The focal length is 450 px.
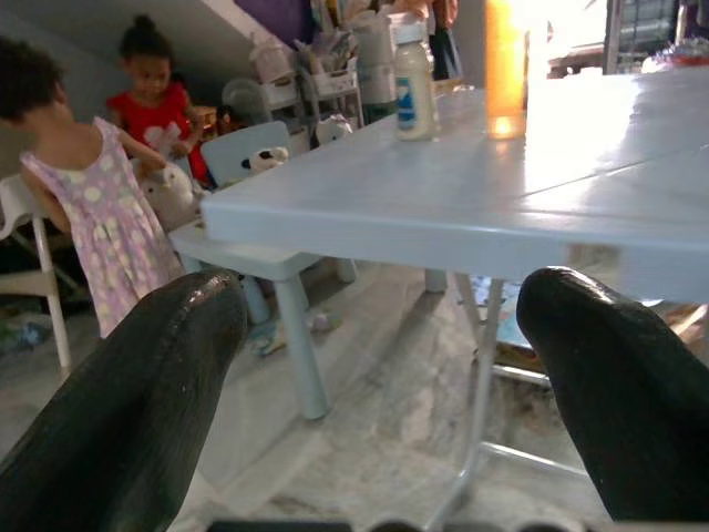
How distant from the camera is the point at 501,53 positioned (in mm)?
511

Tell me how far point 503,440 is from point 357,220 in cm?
86.6

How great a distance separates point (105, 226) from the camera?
1171mm

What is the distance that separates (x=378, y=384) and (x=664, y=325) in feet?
4.094

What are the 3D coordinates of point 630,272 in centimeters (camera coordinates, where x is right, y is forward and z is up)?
(17.1, 28.2, -0.4)

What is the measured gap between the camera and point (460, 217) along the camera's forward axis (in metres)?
0.353

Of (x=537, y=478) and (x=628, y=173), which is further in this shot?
(x=537, y=478)

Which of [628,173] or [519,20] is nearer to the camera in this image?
[628,173]

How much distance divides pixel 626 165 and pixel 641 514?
0.388 meters

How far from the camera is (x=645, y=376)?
6.8 cm

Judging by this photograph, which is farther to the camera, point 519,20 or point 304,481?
point 304,481

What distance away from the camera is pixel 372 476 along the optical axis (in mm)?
1025

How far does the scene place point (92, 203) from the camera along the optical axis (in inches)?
45.27

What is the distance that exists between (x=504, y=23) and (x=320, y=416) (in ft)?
3.227

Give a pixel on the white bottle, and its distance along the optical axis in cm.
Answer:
(415, 88), 58.0 cm

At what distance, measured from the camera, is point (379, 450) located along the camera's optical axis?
3.554 feet

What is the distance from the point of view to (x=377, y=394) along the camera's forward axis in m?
1.245

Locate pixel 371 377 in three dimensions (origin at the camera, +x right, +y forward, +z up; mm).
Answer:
(43, 1305, -322)
